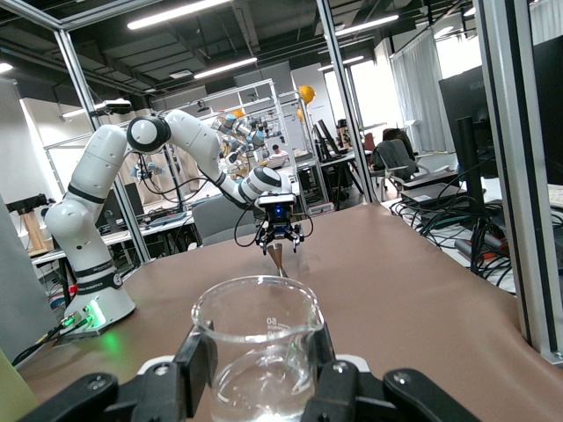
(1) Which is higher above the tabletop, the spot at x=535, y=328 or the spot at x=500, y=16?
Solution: spot at x=500, y=16
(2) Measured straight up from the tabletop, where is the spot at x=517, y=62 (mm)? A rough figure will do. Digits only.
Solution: 402
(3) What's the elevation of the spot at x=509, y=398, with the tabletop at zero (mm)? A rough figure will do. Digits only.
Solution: 0
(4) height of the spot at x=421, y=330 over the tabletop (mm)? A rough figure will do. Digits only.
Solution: 0
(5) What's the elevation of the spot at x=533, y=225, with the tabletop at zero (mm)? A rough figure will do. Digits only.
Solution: 198
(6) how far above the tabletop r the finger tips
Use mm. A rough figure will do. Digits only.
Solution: 300
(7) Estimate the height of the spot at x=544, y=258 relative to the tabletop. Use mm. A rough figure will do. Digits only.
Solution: 148
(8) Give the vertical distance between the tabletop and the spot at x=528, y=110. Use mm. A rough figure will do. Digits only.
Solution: 344
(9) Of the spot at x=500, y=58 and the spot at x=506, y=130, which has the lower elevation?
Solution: spot at x=506, y=130
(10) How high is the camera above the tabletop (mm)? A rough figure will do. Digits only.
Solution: 385
